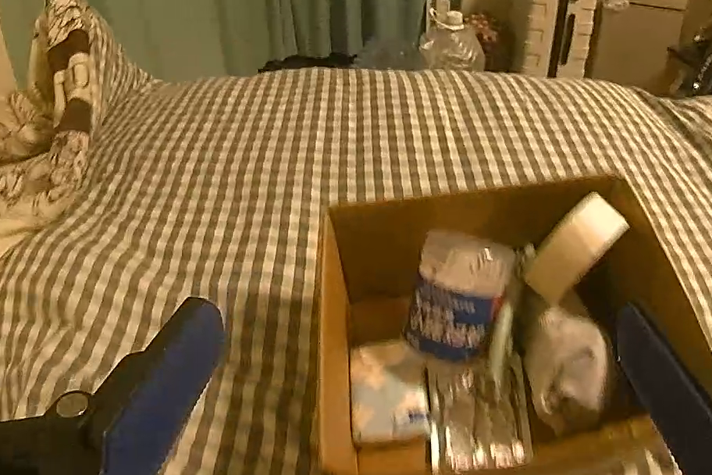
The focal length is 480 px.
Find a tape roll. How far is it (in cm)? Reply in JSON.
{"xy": [574, 245], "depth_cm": 28.5}
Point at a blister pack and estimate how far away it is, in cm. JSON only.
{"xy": [478, 423], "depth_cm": 28.8}
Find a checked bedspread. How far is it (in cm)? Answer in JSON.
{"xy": [251, 163], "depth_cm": 50.2}
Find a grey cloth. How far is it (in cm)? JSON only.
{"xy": [567, 370], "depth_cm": 26.1}
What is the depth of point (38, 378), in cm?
23.5
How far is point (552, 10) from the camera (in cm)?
170.1
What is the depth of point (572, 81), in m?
0.667
